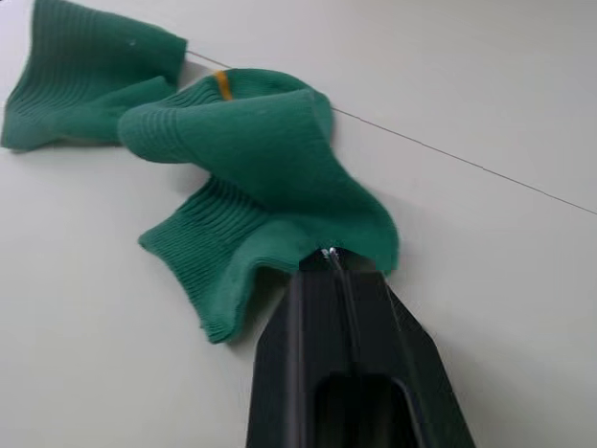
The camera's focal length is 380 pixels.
Q1. Which is farther from the spot the photo was taken from, pixel column 114, row 50 or pixel column 198, row 308?
A1. pixel column 114, row 50

Q2. Which of pixel column 247, row 162 and pixel column 58, row 106 is at the front, depth-wise?
A2. pixel column 247, row 162

Q3. Pixel column 257, row 392 is how far from the camera in meters? No need to be exact.
A3. 0.06 metres

Q4. Which of pixel column 216, row 208 and pixel column 57, row 63 is at the front, depth-wise?
A4. pixel column 216, row 208

Q5. Could you work out the distance between pixel column 198, row 308 and pixel column 58, row 106 in meters? No need to be exact.
A5. 0.16 metres

Q6. How distant is pixel column 57, row 63 from pixel column 216, row 208 in meters? No need to be exact.
A6. 0.15 metres

